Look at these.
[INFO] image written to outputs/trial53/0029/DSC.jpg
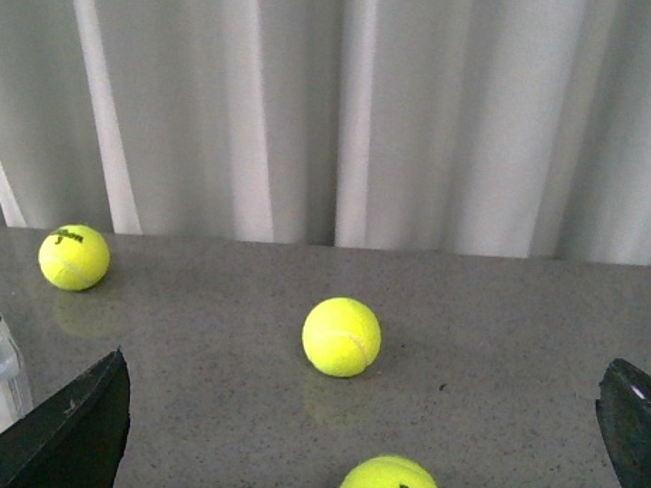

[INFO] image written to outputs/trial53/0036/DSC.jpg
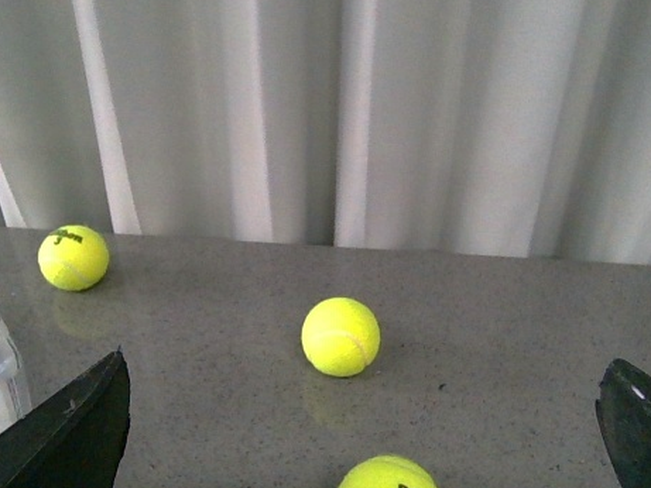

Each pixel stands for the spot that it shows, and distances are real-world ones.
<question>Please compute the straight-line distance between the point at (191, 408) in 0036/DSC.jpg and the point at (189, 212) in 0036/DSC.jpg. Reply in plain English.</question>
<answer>Somewhere around 12.7 in.</answer>
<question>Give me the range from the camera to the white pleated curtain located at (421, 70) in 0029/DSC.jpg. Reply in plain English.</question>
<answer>That's 23.3 in.</answer>
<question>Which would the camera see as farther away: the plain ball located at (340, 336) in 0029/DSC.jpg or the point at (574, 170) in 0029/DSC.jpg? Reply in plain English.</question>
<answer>My answer is the point at (574, 170) in 0029/DSC.jpg.</answer>
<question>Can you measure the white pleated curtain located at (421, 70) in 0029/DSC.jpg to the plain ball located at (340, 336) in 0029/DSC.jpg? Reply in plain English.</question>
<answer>Around 11.8 in.</answer>
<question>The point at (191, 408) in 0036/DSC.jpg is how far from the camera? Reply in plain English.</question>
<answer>Roughly 18.1 in.</answer>
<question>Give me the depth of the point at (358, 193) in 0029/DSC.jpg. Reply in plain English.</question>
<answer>The depth is 25.8 in.</answer>
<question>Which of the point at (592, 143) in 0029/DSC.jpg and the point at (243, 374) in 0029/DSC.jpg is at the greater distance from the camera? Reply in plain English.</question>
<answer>It's the point at (592, 143) in 0029/DSC.jpg.</answer>
